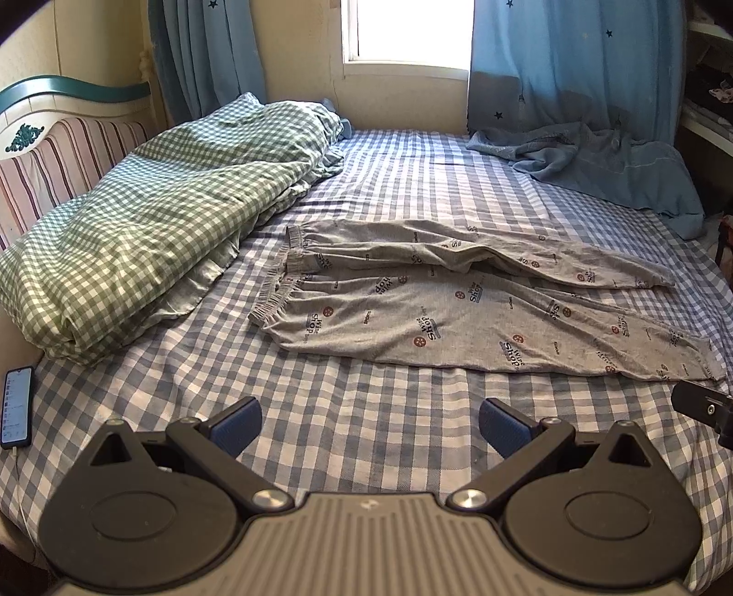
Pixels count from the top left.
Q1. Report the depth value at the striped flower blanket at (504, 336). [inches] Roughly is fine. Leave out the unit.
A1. Not in this picture

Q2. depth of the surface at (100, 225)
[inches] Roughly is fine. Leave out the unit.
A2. 18

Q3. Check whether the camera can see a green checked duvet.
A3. Yes

